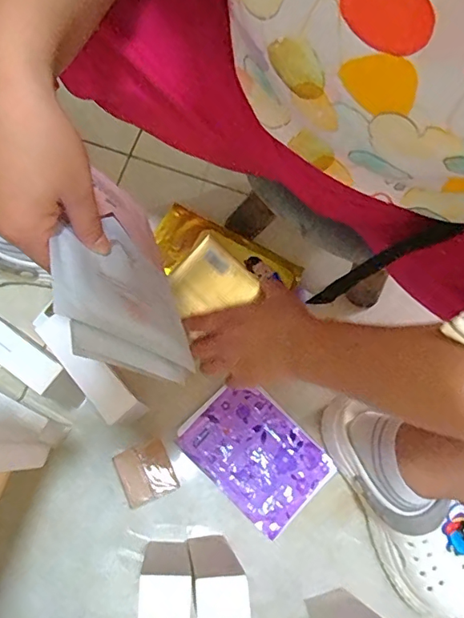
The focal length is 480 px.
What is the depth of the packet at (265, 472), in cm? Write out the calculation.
Opposite edges: (205, 403), (306, 504)
Actual size ≈ 17.5 cm
Size in the image = √((306 − 205)² + (504 − 403)²) = 143 px
Depth = focal length × actual size / size in the image = 480 × 17.5 / 143 = 58.7 cm
